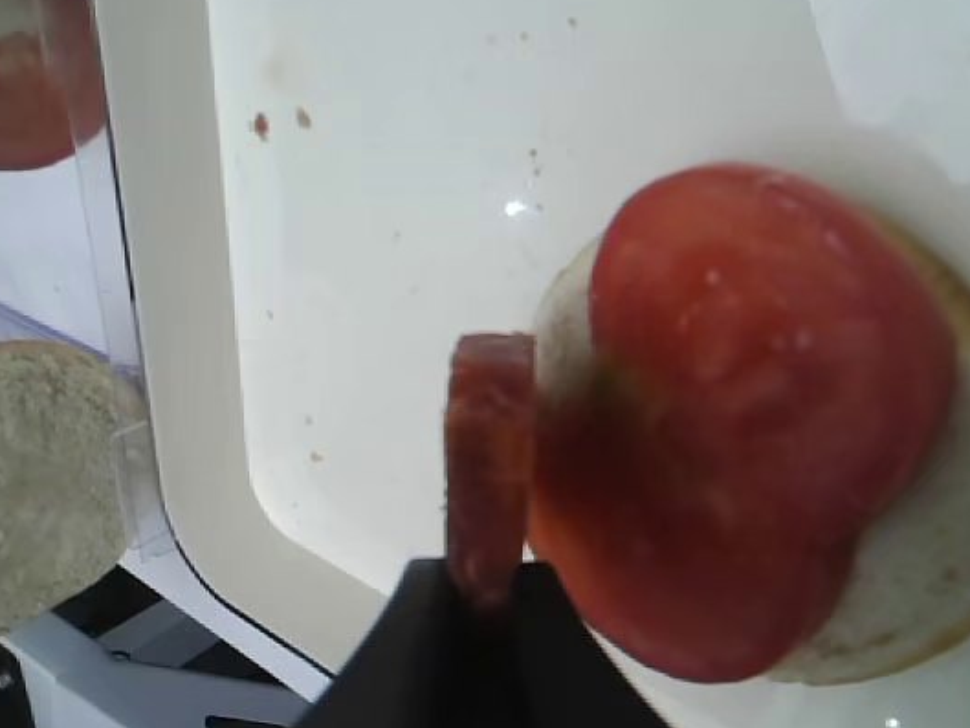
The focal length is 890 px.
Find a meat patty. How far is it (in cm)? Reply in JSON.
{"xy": [492, 470], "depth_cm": 11.2}
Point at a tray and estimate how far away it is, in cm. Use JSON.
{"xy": [426, 213], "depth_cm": 19.0}
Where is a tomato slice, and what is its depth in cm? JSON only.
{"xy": [745, 422], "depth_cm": 13.4}
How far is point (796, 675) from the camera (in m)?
0.156
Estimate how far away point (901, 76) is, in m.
0.126
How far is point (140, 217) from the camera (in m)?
0.220
